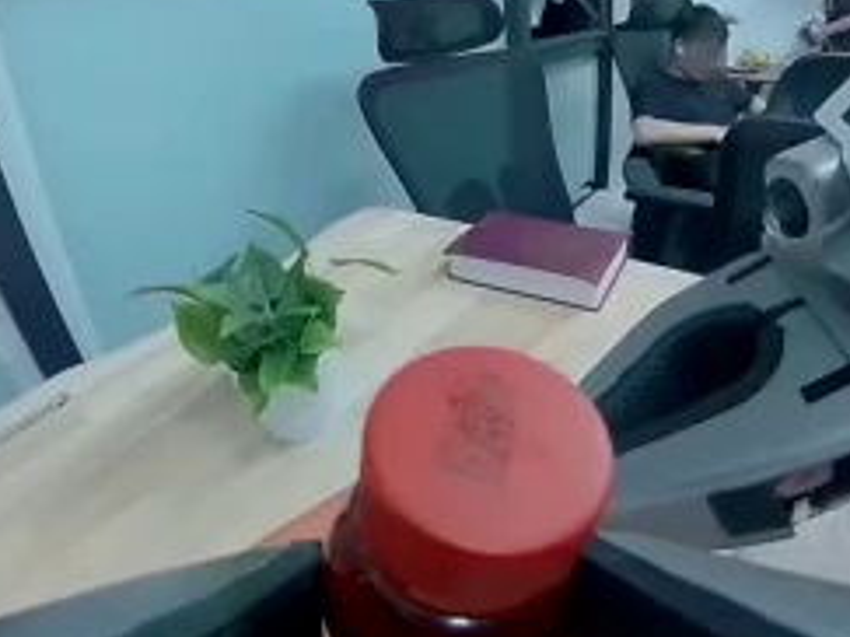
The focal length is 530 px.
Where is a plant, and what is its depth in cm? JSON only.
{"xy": [264, 320], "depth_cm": 43.2}
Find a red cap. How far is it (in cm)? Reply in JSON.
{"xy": [494, 544], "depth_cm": 7.3}
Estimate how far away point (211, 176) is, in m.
1.091
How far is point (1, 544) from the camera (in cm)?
38.4
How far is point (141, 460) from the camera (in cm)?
48.0
